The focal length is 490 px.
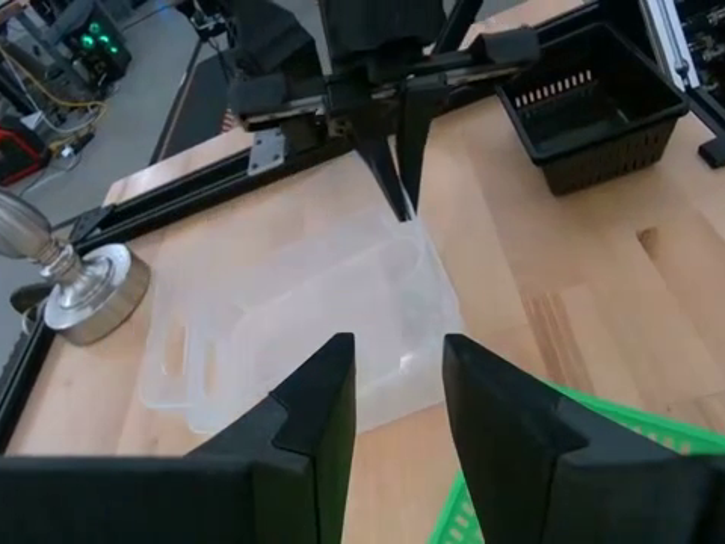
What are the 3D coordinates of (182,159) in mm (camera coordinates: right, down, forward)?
(-285, -177, 768)

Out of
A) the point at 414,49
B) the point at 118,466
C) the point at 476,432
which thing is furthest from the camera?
the point at 414,49

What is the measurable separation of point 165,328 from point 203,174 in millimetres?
245

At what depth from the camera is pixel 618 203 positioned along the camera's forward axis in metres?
0.39

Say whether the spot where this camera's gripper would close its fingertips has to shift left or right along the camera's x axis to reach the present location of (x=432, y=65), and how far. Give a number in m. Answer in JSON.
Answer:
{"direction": "right", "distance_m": 0.032}

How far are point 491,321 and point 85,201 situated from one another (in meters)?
3.30

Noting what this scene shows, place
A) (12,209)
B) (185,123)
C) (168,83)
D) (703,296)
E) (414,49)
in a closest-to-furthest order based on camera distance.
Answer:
1. (414,49)
2. (703,296)
3. (12,209)
4. (185,123)
5. (168,83)

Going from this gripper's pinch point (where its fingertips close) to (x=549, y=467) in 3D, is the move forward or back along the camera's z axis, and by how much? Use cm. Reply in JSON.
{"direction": "back", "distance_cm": 4.9}

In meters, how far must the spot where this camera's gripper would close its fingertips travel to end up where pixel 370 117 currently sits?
0.21

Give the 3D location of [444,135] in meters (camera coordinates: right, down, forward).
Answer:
(0.090, -0.150, 0.541)

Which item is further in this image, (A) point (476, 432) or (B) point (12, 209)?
(B) point (12, 209)

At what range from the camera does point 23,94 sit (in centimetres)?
404.5

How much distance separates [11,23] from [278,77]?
17.652ft

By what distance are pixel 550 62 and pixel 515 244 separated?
0.20 m

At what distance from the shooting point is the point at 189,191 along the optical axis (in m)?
0.68

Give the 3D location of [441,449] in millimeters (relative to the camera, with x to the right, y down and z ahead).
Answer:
(53, 119, 326)

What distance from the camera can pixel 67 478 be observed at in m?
0.03

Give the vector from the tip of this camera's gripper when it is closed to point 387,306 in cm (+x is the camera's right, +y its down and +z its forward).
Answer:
(1.2, 0.9, 30.5)

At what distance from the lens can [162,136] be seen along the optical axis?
3189 mm

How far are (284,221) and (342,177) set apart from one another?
0.275 feet

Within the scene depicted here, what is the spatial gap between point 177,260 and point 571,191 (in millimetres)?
447

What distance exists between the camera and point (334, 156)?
23.63 inches

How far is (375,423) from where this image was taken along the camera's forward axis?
35.0cm

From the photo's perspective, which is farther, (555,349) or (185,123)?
(185,123)

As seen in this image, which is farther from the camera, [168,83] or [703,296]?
[168,83]

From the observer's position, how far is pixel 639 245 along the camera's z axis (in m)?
0.36

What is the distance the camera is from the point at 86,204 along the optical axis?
301.2 centimetres
